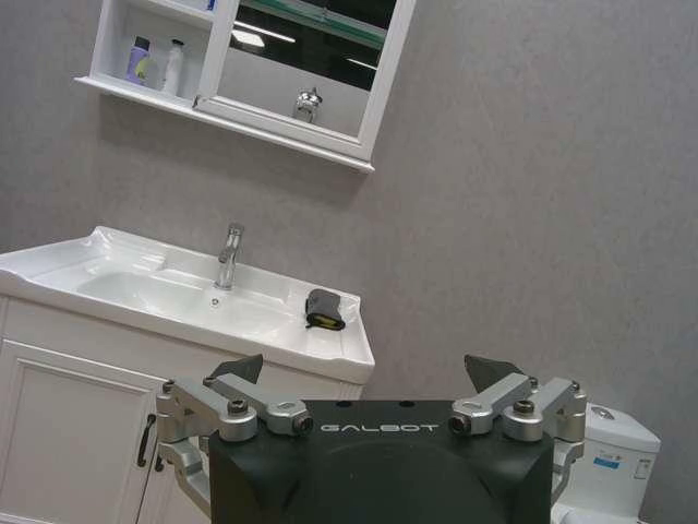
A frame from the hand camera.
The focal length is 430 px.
Is pixel (x=224, y=162) out past 0.7 m from the camera?
Answer:
Yep.
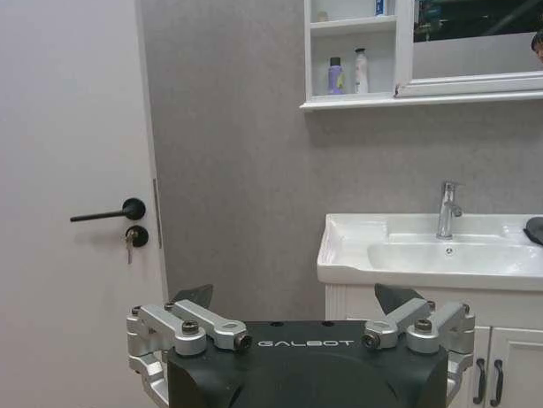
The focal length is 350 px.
Is pixel (x=298, y=79) out past 0.71 m from the camera?
Answer:
Yep.
